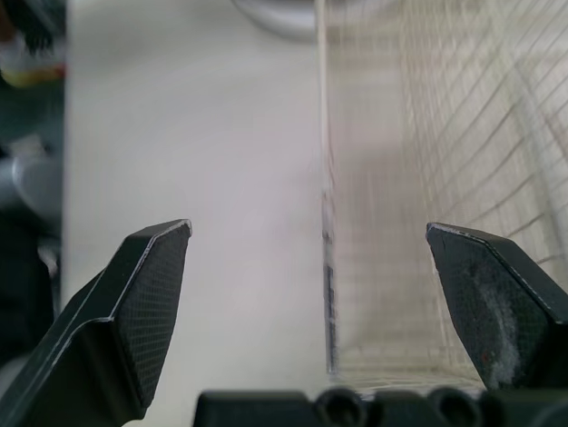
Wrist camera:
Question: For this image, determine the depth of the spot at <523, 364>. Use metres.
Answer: about 0.063 metres

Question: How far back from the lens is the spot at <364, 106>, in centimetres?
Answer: about 28.8 centimetres

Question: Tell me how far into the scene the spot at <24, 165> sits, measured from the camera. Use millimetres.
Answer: about 393 millimetres

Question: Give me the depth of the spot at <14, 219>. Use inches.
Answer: about 15.2 inches

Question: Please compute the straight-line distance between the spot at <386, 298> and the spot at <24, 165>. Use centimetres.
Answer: about 40.8 centimetres

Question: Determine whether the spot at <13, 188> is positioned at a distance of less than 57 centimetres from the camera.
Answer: yes

